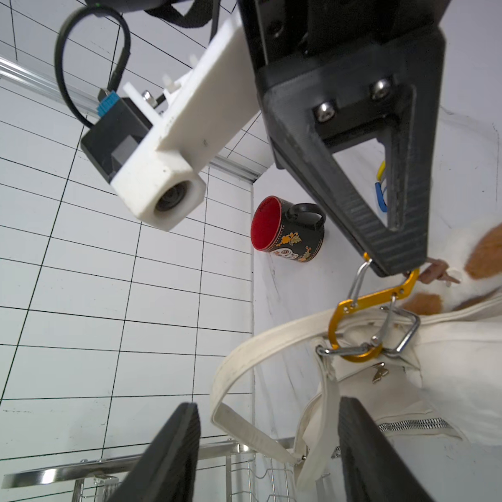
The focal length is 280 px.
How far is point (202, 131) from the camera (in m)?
0.12
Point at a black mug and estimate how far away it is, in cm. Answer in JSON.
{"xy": [286, 225], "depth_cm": 49.0}
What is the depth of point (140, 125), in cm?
12.0
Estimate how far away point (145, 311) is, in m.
0.58
